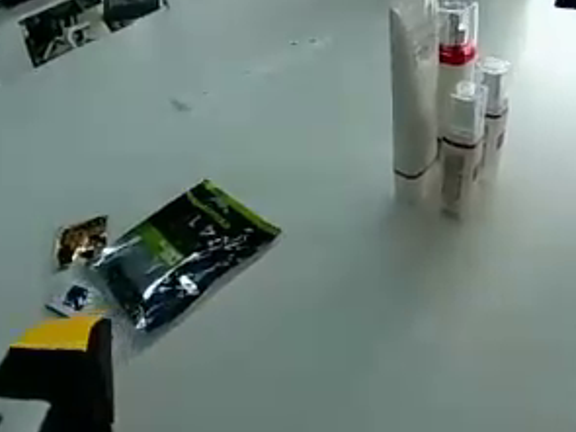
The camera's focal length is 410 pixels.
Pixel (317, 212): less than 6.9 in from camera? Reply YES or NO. NO
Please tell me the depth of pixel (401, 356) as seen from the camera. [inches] 10.4 in from the camera.
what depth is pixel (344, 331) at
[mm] 288 mm.
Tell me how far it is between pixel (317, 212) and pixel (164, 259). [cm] ~14.6 cm
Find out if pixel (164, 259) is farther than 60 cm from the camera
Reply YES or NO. NO
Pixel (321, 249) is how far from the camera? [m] Maybe 0.347 m.
